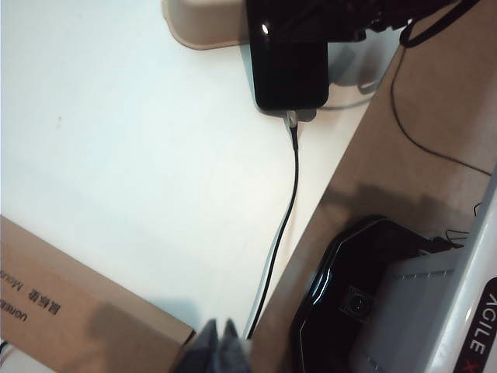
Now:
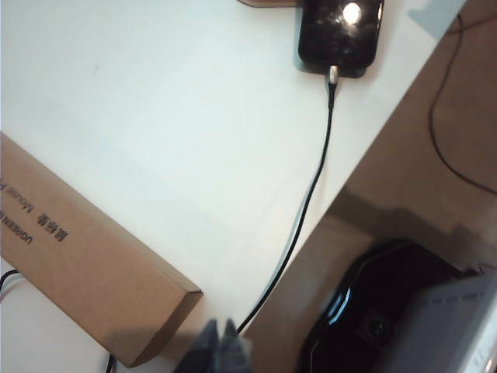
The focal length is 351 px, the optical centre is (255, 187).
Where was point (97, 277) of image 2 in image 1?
[95, 343]
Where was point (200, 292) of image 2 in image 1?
[193, 332]
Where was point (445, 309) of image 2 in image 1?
[417, 285]
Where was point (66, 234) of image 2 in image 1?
[59, 306]
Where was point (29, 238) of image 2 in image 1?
[24, 316]
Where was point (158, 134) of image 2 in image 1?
[131, 181]
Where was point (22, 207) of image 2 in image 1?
[11, 285]
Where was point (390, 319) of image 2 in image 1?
[369, 294]
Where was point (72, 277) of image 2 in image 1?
[72, 347]
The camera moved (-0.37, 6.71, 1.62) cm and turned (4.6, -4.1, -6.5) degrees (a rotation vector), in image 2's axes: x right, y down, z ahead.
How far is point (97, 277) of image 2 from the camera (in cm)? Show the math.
Same point in image 1: (95, 343)
Lens distortion: small
With the camera's turn undone = (95, 343) rotated by (-4.6, 4.1, 6.5) degrees = (101, 354)
Shift in y = 354 - 277 = 77 px
Pixels from centre = 354 - 187 = 167 px
Depth = (focal length * move down - pixels from centre * move ahead) / shift = (351 * 6.71 - 167 * 1.62) / 77 = (2355.21 - 270.54) / 77 = 2084.67 / 77 = 27.1 cm
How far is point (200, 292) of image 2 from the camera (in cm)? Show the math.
Same point in image 1: (193, 332)
Lens distortion: small
With the camera's turn undone = (193, 332) rotated by (-4.6, 4.1, 6.5) degrees = (199, 357)
Shift in y = 357 - 292 = 65 px
Pixels from centre = 357 - 187 = 170 px
Depth = (focal length * move down - pixels from centre * move ahead) / shift = (351 * 6.71 - 170 * 1.62) / 65 = (2355.21 - 275.4) / 65 = 2079.81 / 65 = 32.0 cm
